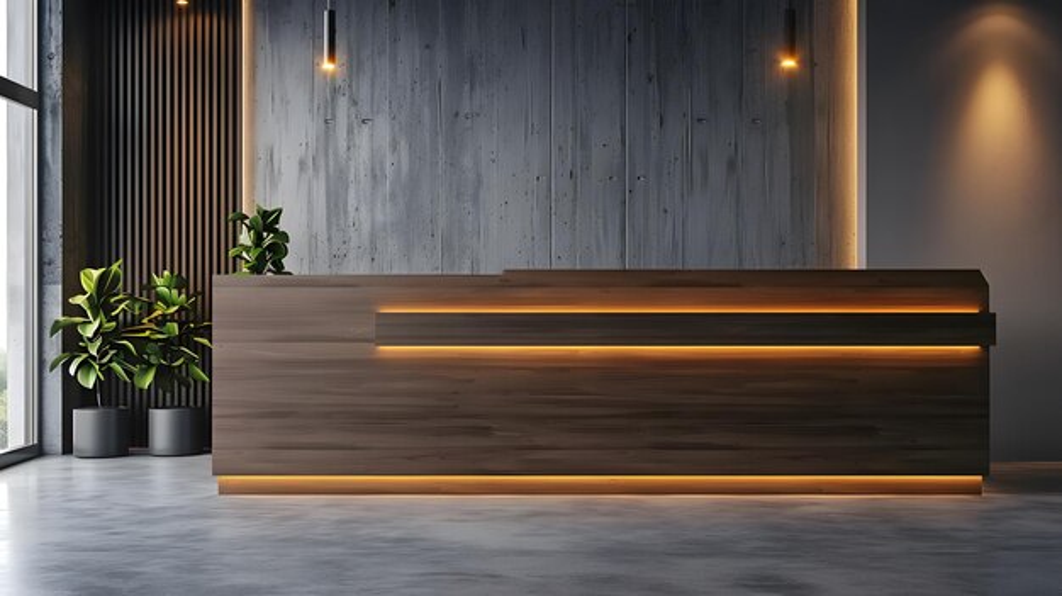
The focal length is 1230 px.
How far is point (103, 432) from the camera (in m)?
7.332
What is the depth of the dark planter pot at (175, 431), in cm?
750.8
